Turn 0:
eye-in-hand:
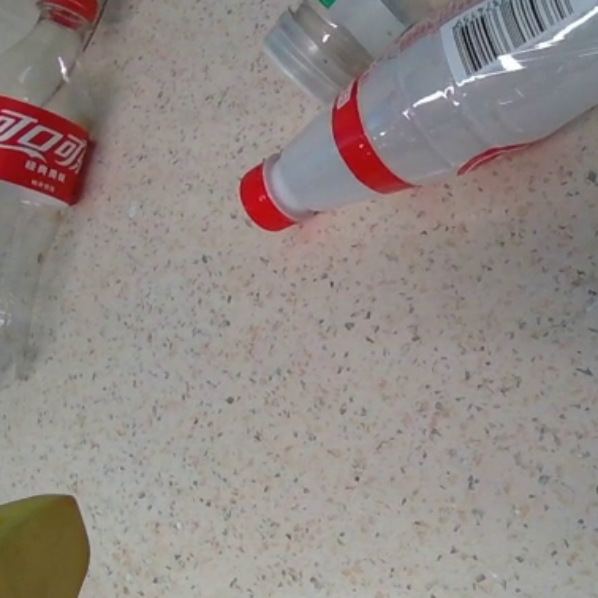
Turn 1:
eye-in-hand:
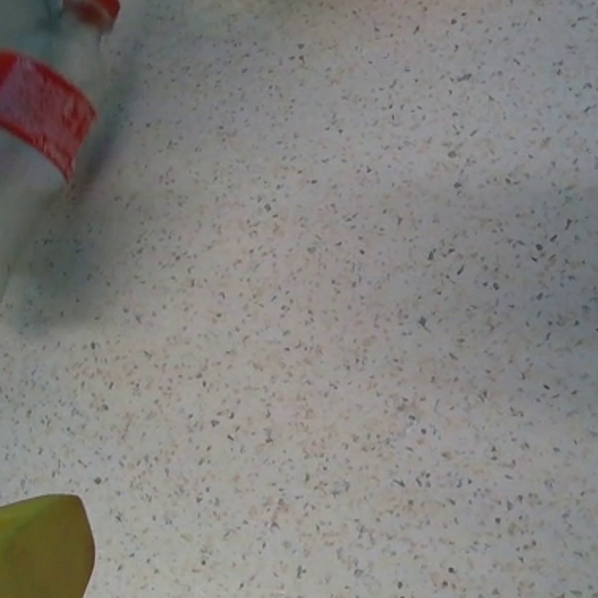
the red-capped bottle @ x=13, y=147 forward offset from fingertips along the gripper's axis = 0.239 m
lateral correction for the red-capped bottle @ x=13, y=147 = left
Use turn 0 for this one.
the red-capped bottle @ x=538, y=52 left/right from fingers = 0.044 m to the right
